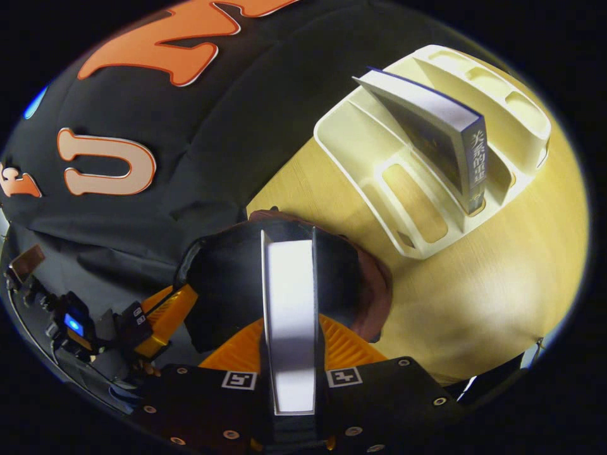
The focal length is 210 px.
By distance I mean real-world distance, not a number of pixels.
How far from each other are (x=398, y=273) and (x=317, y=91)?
1.565 feet

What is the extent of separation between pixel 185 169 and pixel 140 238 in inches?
15.90

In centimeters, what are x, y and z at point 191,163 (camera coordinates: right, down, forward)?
(-28.4, -19.1, 44.6)

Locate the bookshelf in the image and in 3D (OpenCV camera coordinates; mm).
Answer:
[383,189], at (157, -85, 374)

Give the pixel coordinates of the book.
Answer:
(475, 165)

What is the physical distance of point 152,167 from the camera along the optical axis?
0.39 meters

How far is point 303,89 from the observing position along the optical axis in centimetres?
36.0

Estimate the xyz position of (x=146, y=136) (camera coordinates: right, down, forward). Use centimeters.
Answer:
(-33.1, -22.9, 30.2)

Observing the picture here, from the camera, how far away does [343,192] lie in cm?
46.6

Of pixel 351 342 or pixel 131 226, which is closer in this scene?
pixel 351 342

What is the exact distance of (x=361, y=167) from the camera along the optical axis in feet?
1.18

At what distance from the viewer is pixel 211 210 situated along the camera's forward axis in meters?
0.71

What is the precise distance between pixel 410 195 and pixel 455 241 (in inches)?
4.97

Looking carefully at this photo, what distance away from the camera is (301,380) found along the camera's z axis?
9.3 cm

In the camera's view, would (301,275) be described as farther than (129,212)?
No

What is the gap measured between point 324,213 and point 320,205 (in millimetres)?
30

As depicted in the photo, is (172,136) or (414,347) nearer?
(414,347)

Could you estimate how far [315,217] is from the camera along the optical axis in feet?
1.70

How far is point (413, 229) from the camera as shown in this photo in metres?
0.33
